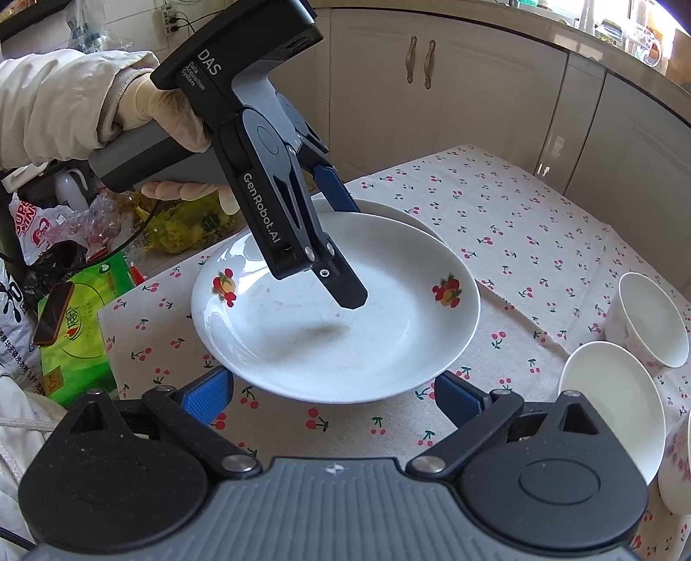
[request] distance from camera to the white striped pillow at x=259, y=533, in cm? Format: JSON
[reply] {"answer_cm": null}
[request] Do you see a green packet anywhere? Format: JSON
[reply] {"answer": true}
